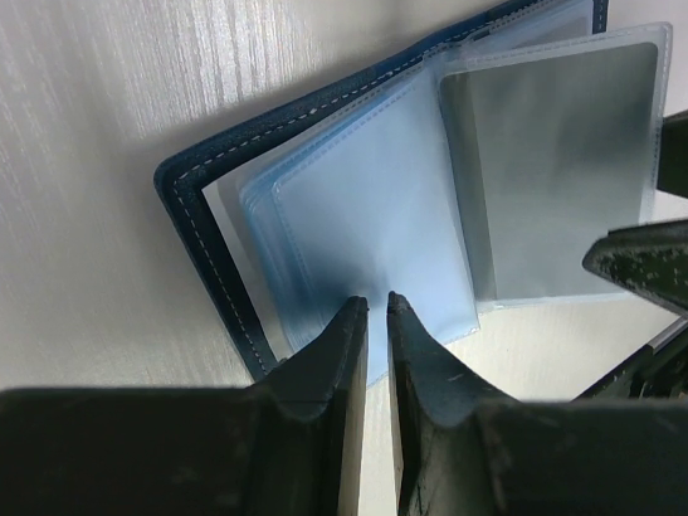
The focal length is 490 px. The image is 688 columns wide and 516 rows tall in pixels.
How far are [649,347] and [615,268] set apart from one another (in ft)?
0.912

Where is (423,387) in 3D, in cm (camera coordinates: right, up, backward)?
(1.3, -2.1, -8.0)

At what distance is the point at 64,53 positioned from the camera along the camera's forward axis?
89 mm

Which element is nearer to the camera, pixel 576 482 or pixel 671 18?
pixel 576 482

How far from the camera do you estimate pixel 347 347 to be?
0.101 meters

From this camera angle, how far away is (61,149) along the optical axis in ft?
0.312

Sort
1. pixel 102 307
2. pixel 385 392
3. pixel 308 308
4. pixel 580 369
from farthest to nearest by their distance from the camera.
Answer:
pixel 580 369 > pixel 385 392 > pixel 308 308 > pixel 102 307

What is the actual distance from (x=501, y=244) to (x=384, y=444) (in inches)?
3.84

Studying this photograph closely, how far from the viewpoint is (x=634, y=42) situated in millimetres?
113

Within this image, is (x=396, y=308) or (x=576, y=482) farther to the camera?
(x=396, y=308)

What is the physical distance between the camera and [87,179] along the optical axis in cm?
10.0

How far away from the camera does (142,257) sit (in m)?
0.113

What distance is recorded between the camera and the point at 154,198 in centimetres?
10.8

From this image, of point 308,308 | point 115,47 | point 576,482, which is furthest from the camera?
point 308,308

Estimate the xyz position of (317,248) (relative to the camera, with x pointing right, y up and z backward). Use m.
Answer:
(-0.007, 0.002, -0.126)

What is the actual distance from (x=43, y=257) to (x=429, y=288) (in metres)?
0.105

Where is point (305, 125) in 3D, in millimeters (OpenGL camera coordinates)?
(-9, 31, -115)

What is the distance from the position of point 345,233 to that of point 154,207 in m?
0.047

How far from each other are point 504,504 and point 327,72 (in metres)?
0.107

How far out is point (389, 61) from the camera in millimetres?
124

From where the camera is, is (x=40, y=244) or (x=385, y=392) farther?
(x=385, y=392)

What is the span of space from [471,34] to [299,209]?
0.228ft

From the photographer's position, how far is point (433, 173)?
0.454ft
